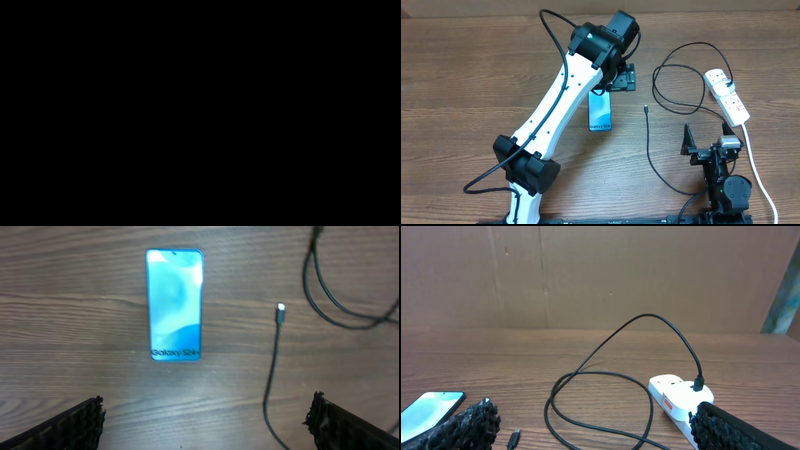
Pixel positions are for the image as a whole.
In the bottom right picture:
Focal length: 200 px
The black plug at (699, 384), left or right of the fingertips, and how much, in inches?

right by 5.6 in

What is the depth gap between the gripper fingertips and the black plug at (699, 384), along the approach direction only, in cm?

16.2 cm

